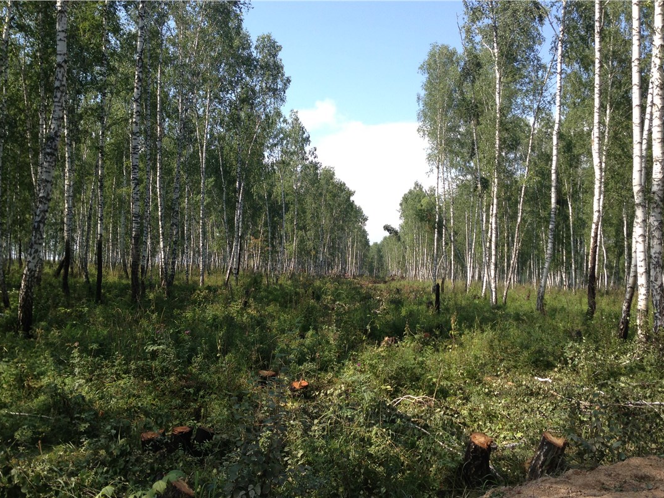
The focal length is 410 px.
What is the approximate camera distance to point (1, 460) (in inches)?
140

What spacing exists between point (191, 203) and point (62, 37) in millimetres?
15890

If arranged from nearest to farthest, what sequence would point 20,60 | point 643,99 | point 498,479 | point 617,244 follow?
point 498,479, point 20,60, point 643,99, point 617,244

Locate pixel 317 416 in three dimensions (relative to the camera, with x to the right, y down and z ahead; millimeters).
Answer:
(-212, 2464, 5987)

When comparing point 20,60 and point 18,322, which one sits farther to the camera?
point 20,60

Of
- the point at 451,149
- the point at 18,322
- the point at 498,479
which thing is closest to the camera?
the point at 498,479

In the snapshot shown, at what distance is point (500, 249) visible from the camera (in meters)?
37.4

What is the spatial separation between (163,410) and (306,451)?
2.41 metres

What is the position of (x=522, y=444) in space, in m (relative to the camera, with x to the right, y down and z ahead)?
(2.45, 2.51, 5.24)

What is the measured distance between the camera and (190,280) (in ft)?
65.5

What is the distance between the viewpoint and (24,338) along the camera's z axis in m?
7.83

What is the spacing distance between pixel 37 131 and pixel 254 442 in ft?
55.3

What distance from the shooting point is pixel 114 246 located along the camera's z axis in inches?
1290

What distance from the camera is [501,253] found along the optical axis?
3866cm

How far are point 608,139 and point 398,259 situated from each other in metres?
51.1

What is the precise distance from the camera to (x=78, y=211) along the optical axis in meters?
27.6

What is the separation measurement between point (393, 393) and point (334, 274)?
33922mm

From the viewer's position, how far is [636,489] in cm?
378

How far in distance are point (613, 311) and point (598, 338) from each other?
18.5 feet

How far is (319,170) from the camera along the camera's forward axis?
40.5 metres

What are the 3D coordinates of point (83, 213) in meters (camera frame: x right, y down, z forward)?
(-13.60, -1.92, 22.18)

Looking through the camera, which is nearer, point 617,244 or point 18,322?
point 18,322

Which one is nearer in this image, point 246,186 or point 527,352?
point 527,352
